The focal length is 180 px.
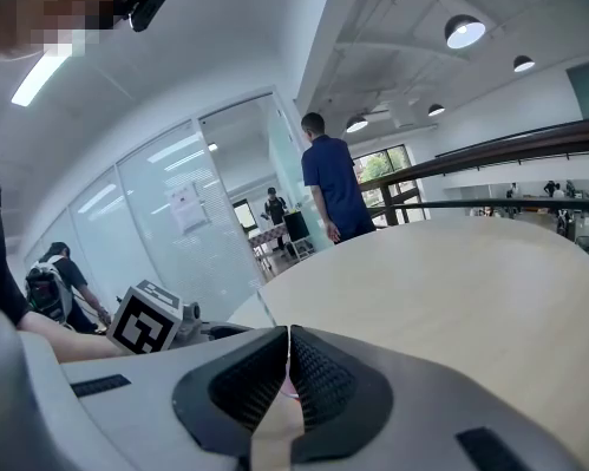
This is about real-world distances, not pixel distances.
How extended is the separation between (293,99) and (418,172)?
1583mm

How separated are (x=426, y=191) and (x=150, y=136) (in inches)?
295.74

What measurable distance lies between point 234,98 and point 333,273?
2031mm

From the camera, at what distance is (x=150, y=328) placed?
0.130m

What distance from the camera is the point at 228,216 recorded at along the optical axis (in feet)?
5.791

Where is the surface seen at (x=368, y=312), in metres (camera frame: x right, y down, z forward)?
(0.162, 0.167, 0.355)

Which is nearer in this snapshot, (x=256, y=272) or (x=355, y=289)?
(x=355, y=289)

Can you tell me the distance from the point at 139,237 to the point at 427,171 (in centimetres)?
259.5

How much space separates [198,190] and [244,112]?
1.102 m

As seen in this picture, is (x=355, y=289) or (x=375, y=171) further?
(x=375, y=171)

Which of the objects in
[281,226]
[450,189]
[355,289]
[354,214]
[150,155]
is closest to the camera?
[355,289]

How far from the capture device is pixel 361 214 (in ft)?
3.991

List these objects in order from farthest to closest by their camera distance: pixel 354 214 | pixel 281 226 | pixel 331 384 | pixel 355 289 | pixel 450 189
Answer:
pixel 450 189
pixel 281 226
pixel 354 214
pixel 355 289
pixel 331 384

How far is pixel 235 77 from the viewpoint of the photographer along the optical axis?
5.038 ft

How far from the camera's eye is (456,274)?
31.9 cm

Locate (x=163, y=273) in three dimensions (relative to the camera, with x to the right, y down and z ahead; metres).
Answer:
(-1.472, 0.425, 1.708)

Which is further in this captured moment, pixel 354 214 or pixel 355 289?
pixel 354 214

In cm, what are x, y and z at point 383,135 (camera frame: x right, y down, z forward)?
(264.4, -299.1, 459.0)

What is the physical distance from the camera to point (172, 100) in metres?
1.467

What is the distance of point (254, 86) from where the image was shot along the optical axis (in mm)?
1589

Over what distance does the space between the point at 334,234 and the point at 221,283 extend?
1374mm

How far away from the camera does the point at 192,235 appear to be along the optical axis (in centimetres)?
172.8

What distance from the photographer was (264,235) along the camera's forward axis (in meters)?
3.477
